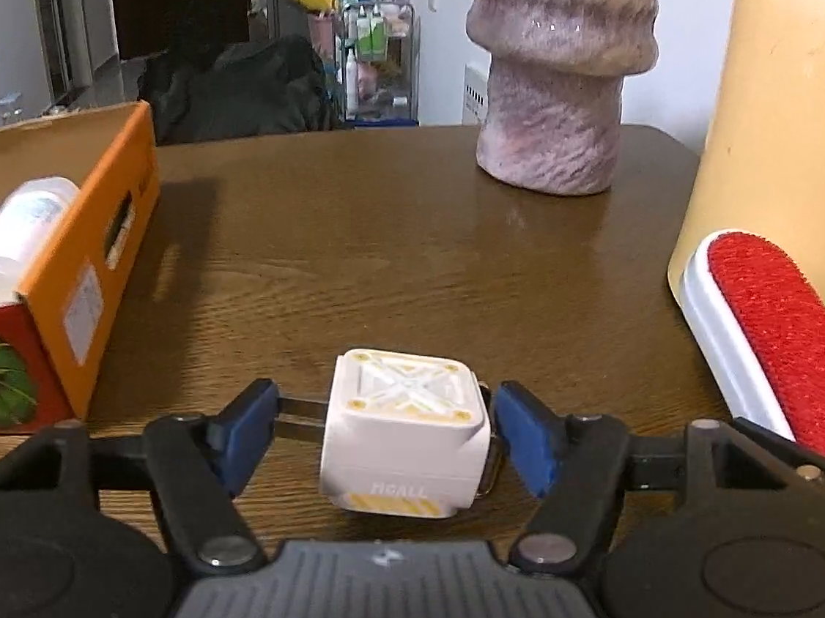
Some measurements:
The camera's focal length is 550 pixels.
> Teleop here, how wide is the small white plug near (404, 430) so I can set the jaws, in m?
0.041 m
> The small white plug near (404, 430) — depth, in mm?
127 mm
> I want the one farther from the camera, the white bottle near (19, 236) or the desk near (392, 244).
The desk
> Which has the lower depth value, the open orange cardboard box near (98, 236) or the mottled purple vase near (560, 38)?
The open orange cardboard box
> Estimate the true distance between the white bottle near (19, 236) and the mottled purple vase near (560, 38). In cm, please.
31.3 cm
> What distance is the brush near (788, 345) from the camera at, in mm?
147 mm
